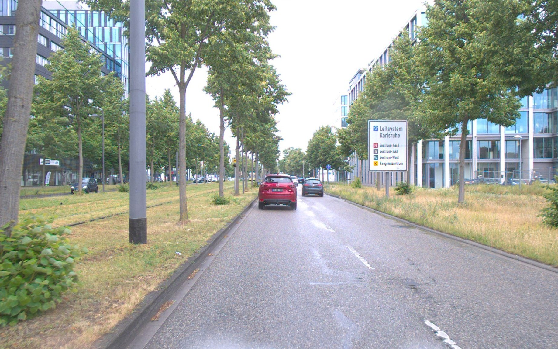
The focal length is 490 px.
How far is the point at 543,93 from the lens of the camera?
51.9 ft

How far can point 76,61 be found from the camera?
106 feet

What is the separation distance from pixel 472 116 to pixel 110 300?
76.9 ft

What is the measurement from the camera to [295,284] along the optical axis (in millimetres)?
7076

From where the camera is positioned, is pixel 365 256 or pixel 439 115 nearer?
pixel 365 256

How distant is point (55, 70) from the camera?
33.9 metres

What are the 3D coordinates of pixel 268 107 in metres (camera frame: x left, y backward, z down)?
(0.74, -33.71, -4.38)

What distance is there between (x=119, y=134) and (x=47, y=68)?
10640 mm

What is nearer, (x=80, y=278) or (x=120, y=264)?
(x=80, y=278)

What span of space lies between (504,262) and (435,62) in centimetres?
1685

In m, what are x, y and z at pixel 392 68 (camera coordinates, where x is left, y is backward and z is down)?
(-7.79, -33.44, -6.92)

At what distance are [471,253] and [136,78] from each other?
25.1 ft

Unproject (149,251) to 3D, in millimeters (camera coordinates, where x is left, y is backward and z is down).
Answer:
(2361, -9001, 1349)

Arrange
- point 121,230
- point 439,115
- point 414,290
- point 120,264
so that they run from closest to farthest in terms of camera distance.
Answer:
point 414,290 → point 120,264 → point 121,230 → point 439,115

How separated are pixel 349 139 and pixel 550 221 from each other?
1555 inches

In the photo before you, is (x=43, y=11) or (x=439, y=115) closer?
(x=43, y=11)

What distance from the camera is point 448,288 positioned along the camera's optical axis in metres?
6.90

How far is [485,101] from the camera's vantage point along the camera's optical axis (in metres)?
23.0

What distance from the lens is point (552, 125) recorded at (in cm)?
7128

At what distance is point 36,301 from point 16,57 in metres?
2.23

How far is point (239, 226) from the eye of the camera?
1538 cm

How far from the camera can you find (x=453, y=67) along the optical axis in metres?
23.0

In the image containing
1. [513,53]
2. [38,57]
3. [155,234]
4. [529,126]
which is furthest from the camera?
[529,126]
